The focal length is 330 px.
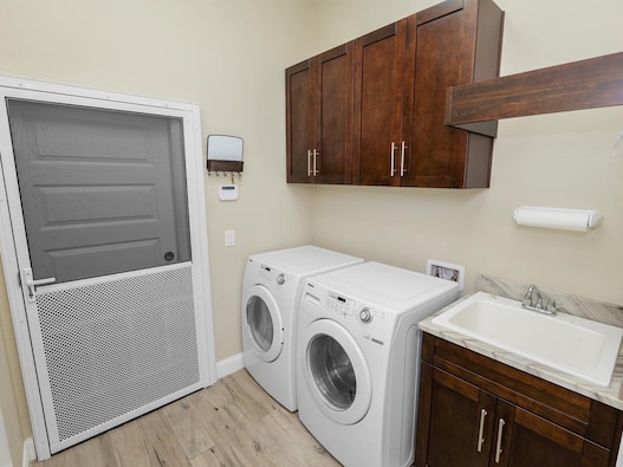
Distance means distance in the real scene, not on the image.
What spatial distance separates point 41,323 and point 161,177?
0.98 meters

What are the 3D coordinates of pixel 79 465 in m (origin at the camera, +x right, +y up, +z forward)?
(-1.22, -1.23, 1.81)

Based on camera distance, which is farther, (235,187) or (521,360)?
(235,187)

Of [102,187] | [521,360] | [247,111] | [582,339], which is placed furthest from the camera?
[247,111]

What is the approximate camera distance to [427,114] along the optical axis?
1.64 metres

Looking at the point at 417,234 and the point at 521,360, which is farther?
the point at 417,234

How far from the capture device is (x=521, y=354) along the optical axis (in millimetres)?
1198

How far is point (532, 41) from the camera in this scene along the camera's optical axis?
59.8 inches

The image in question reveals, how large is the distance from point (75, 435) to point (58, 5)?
2266mm

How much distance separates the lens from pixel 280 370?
7.06ft

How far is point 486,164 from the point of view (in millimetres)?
1696

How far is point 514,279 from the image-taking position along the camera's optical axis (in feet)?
5.57

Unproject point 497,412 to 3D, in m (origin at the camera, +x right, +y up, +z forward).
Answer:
(0.74, -0.71, 1.27)

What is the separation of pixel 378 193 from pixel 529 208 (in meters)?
0.99

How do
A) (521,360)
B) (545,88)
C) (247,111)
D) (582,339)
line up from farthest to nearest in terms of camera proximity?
(247,111)
(582,339)
(521,360)
(545,88)

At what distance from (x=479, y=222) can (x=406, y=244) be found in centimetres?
52

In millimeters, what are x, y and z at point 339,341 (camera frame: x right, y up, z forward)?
(143, -528, 1608)

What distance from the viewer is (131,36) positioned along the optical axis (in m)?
1.88

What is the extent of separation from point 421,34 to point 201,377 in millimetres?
2545

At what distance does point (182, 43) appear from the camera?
205cm

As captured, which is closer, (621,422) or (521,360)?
(621,422)

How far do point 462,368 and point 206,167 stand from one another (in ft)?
6.17

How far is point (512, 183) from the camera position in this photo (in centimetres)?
165
